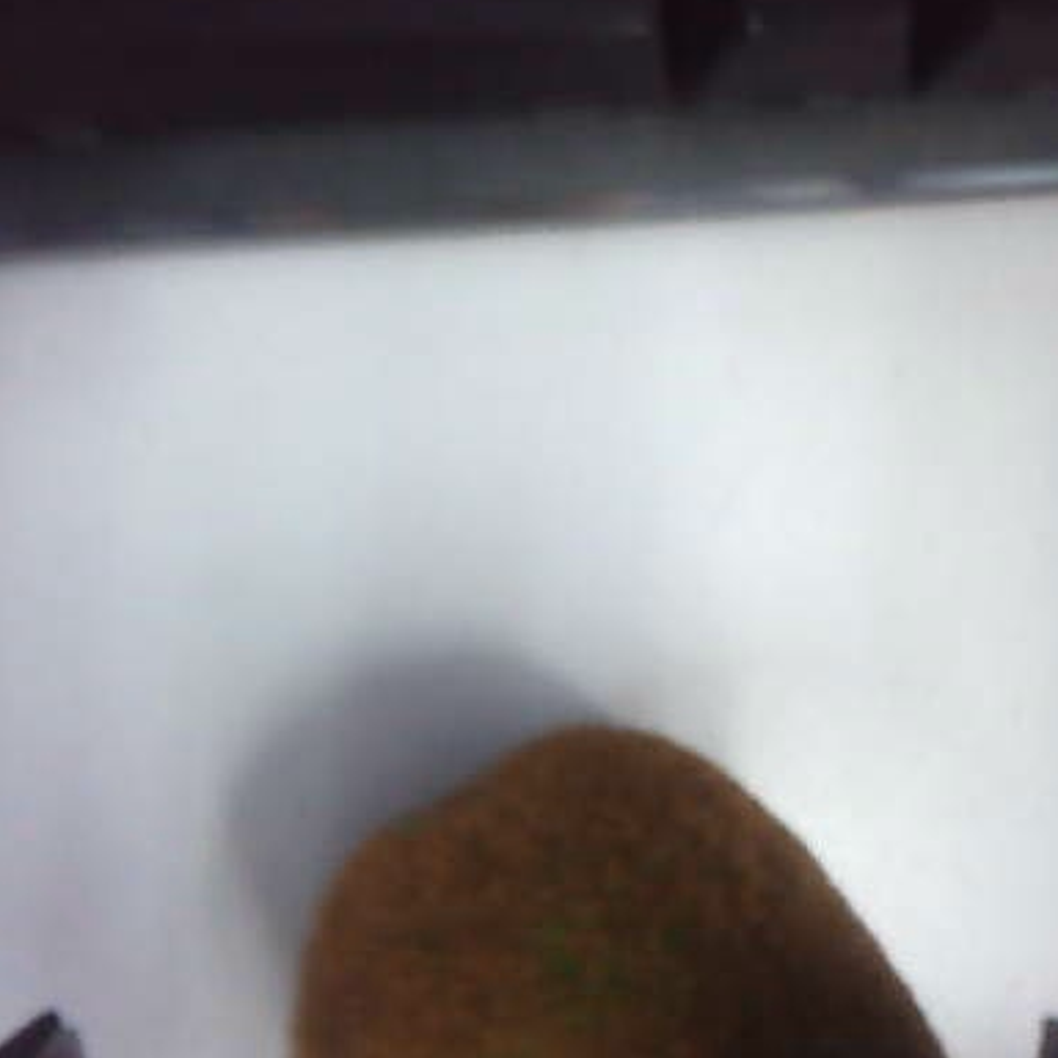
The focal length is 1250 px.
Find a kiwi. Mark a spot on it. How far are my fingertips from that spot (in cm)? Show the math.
Where the fingertips would meet: pixel (554, 1036), depth ≈ 9.5 cm
Kiwi: pixel (588, 979), depth ≈ 9.7 cm
Forward = object depth - fingertip depth = 9.7 - 9.5 = 0.2 cm
Right of the fingertips ≈ 0.2 cm
Down from the fingertips ≈ -0.4 cm
Distance = √(forward² + right² + down²) = √(0.2² + 0.2² + (-0.4)²) = 0.5 cm
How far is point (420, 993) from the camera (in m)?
0.102
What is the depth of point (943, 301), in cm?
15.1
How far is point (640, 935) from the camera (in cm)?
9.8
